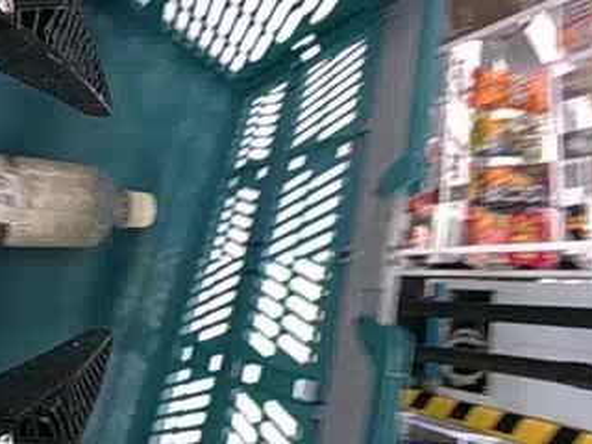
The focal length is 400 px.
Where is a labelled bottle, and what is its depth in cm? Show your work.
Pixel: (36, 202)
Edges: (56, 246), (59, 161)
Span in pixels = √((59 - 56)² + (246 - 161)²) = 85 px
Actual span ≈ 6.4 cm
Distance = focal length · actual span / span in pixels = 400 · 6.4 / 85 = 30.1 cm
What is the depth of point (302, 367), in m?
0.25
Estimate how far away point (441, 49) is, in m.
0.28
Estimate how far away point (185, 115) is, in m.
0.42
